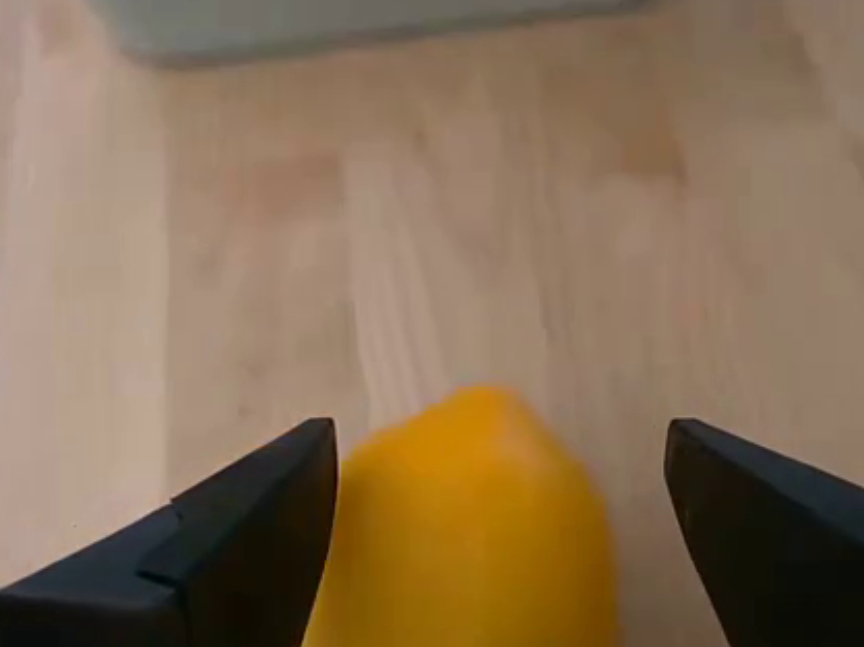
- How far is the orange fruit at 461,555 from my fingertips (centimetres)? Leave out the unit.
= 1.6
